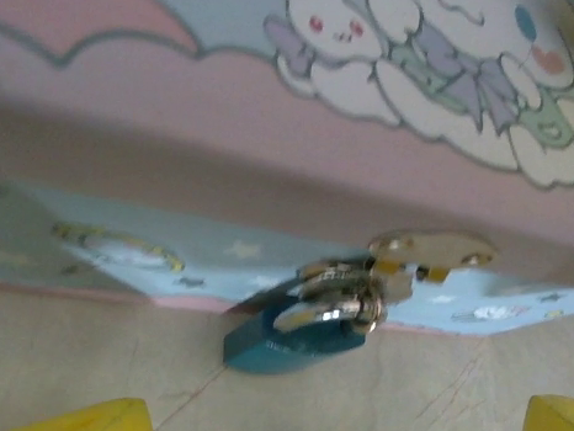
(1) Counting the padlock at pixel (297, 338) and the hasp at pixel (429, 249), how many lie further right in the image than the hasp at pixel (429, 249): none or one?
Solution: none
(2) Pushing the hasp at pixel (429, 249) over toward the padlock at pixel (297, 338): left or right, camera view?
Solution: left
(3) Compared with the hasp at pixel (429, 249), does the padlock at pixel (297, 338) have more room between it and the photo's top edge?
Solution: yes
